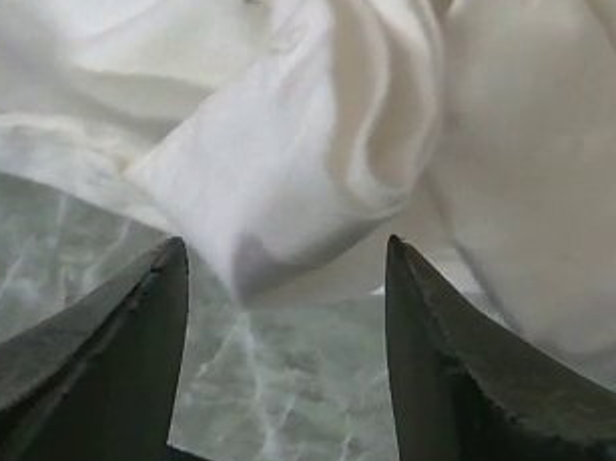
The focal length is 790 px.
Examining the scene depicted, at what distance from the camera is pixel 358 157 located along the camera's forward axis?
14.7 centimetres

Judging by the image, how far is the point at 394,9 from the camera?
0.511ft

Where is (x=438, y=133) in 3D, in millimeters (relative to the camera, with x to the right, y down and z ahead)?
(26, -19, 153)

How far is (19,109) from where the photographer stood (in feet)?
0.864

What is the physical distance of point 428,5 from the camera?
0.515 ft

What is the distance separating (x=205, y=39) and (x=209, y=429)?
0.150 metres

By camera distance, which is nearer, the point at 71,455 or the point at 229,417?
the point at 71,455

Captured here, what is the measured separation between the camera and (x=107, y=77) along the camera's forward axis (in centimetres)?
26.1

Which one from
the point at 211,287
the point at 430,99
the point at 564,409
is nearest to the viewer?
the point at 564,409

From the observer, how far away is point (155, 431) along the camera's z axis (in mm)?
125

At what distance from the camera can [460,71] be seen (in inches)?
6.32

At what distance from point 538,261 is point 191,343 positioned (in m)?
0.167

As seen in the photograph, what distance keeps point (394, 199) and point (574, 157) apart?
0.144ft

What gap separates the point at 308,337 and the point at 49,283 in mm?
116

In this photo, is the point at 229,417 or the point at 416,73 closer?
the point at 416,73

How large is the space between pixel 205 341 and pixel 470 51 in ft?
0.558

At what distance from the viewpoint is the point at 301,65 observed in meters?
0.156

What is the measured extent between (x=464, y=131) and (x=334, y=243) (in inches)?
1.45

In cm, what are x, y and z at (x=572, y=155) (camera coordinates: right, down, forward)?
(5.6, -1.6, 16.4)

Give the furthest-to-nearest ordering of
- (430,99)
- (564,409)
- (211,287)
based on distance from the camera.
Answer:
(211,287), (430,99), (564,409)

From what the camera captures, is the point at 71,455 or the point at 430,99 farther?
the point at 430,99

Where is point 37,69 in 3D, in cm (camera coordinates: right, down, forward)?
(-9.4, -5.6, 27.0)

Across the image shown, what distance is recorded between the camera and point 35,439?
0.073 m
